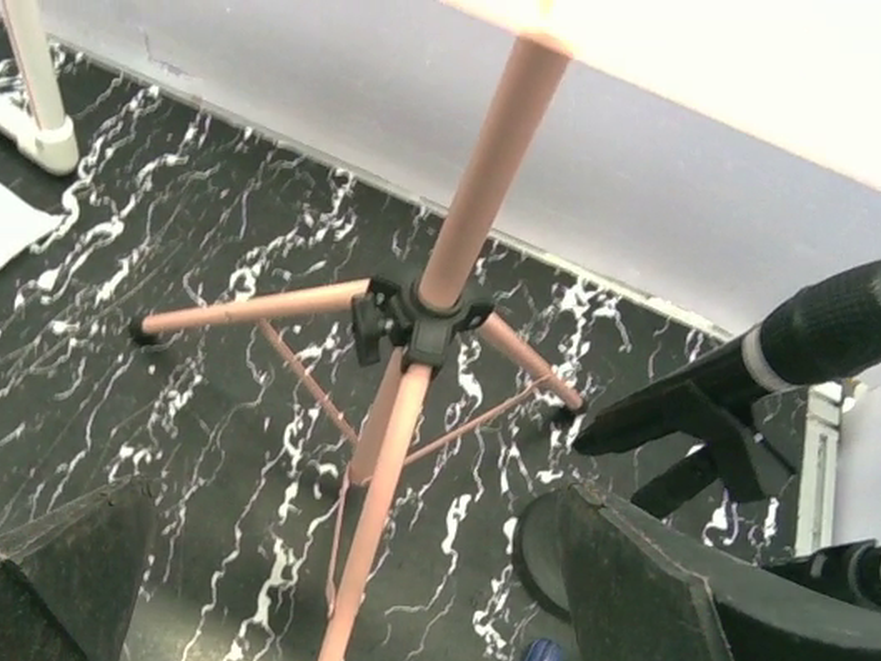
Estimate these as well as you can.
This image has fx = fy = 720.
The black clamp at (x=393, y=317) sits 204 millimetres from the gripper's fingertips.
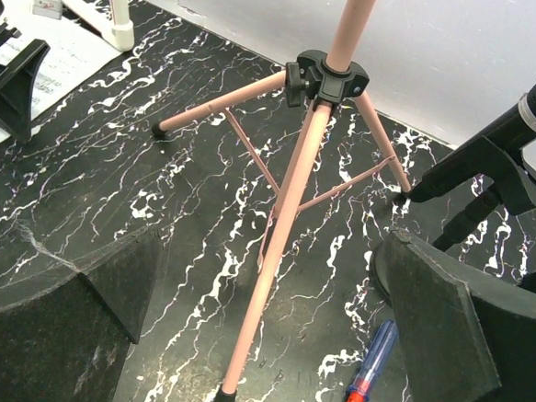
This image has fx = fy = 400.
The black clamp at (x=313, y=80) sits 198 millimetres from the gripper's fingertips.
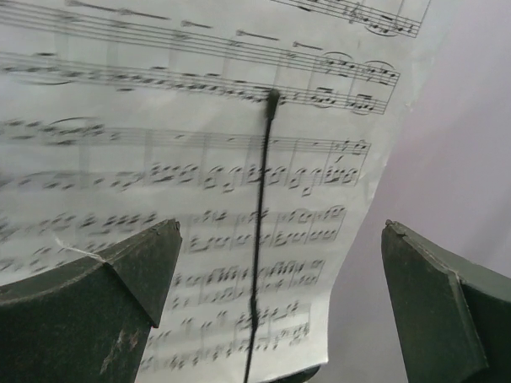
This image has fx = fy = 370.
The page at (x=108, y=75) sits 88 millimetres from the gripper's fingertips.
